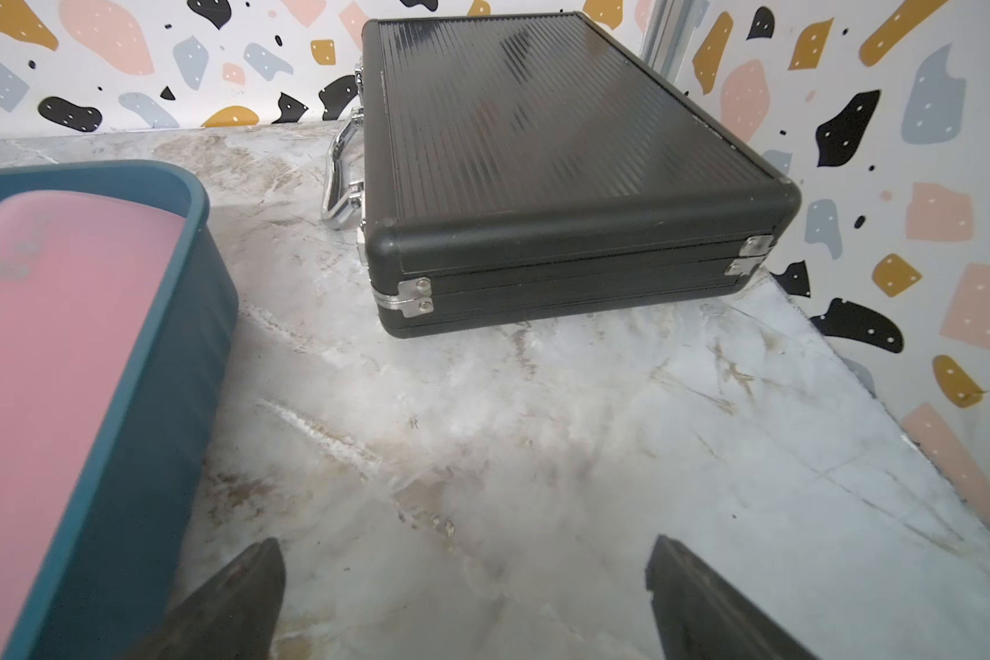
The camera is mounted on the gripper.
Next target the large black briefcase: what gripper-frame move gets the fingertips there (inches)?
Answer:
right: 1.5, up: 2.6, forward: 4.9
